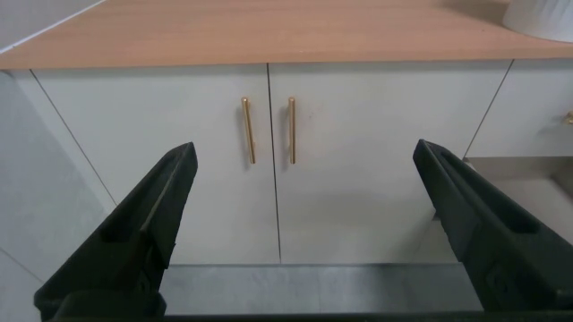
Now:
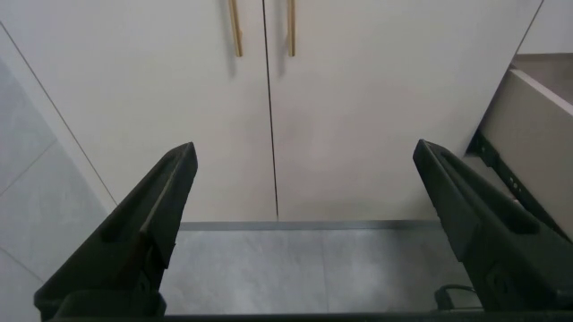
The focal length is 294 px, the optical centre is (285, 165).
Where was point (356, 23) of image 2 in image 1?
[342, 140]
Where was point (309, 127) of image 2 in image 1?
[306, 201]
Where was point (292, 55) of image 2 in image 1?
[293, 162]
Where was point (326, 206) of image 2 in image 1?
[320, 252]
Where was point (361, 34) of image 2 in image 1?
[346, 146]
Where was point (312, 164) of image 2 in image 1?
[309, 225]
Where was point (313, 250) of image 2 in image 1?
[310, 285]
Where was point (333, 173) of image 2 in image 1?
[326, 230]
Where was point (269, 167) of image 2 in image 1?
[274, 227]
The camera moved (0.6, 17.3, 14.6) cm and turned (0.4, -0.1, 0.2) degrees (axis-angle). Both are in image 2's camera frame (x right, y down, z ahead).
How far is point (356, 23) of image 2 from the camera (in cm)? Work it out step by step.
Same point in image 1: (342, 140)
Lens distortion: small
Without the rotation = (342, 140) rotated by (-0.4, 0.1, -0.2) degrees = (342, 142)
Disparity in y = 142 - 23 = 119 px
Pixels from centre = 142 - 165 = -23 px
Depth = (focal length * move down - pixels from centre * move ahead) / disparity = (294 * 17.3 - (-23) * 14.6) / 119 = (5086.2 - (-335.8)) / 119 = 5422 / 119 = 45.6 cm
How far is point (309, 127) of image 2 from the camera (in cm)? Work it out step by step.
Same point in image 1: (306, 201)
Lens distortion: small
Without the rotation = (306, 201) rotated by (-0.4, 0.1, -0.2) degrees = (307, 203)
Disparity in y = 203 - 127 = 76 px
Pixels from centre = 203 - 165 = 38 px
Depth = (focal length * move down - pixels from centre * move ahead) / disparity = (294 * 17.3 - 38 * 14.6) / 76 = (5086.2 - 554.8) / 76 = 4531.4 / 76 = 59.6 cm
